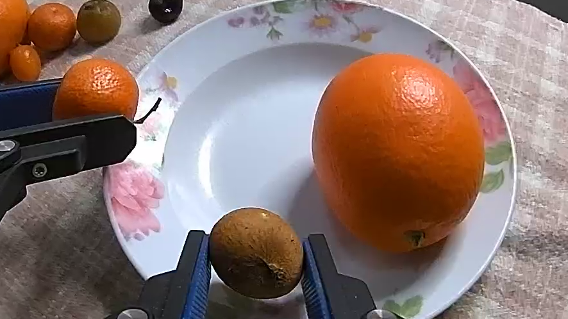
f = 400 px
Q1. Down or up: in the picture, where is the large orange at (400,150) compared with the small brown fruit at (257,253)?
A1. Up

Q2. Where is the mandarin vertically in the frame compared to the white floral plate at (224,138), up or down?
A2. Up

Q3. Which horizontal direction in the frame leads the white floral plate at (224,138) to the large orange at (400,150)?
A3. Right

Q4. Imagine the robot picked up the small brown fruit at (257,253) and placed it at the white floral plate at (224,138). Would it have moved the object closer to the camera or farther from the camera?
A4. Farther

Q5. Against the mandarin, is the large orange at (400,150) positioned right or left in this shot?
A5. Right

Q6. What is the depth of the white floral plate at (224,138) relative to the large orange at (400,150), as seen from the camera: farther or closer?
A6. Farther

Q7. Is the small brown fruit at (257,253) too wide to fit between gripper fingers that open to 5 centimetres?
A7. No

